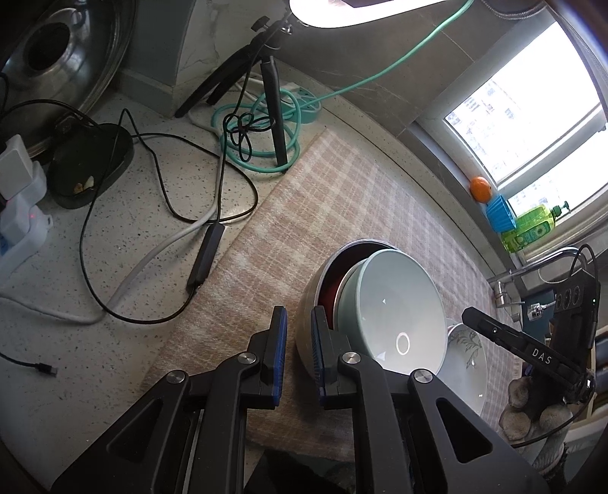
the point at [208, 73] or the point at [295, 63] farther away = The point at [295, 63].
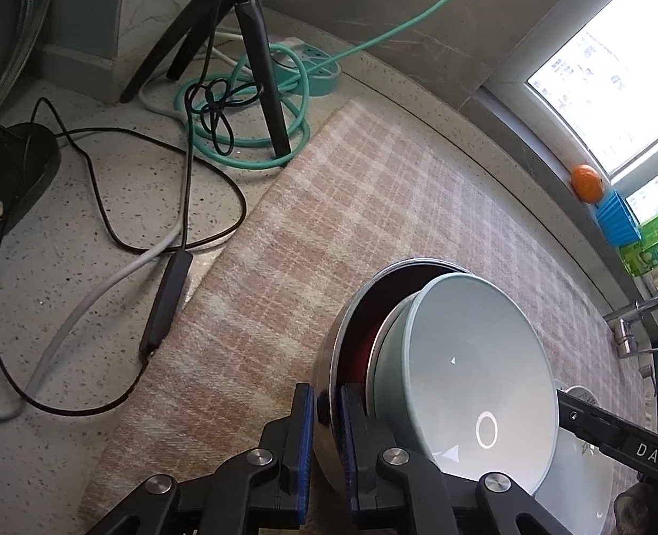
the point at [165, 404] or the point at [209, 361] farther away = The point at [209, 361].
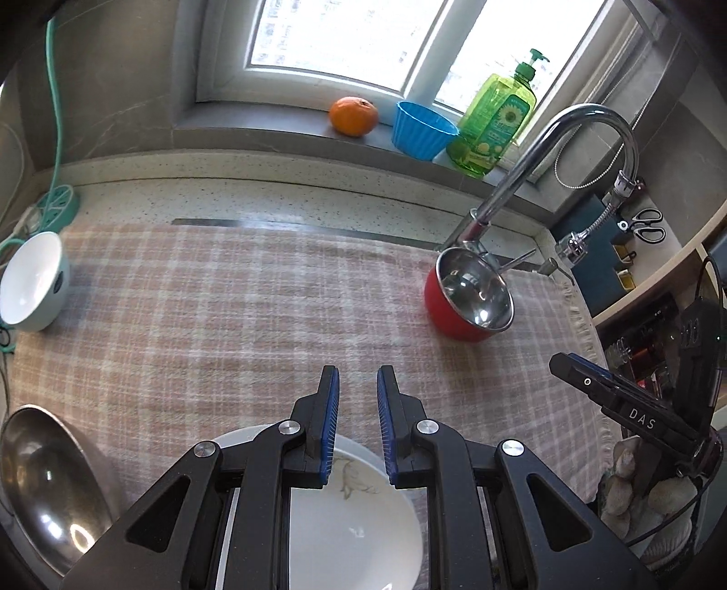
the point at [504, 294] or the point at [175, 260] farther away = The point at [504, 294].
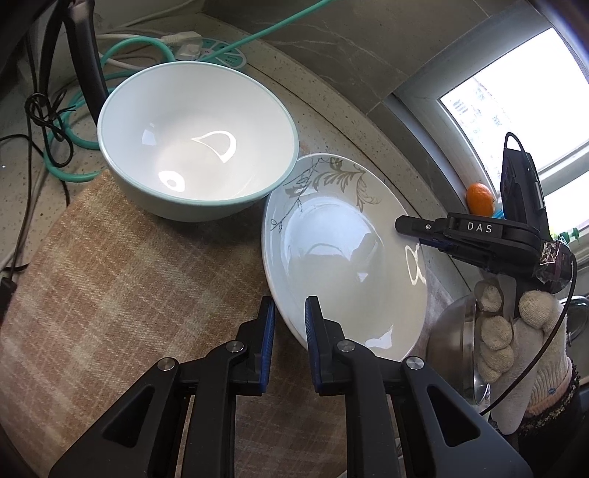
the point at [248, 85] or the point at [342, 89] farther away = The point at [342, 89].
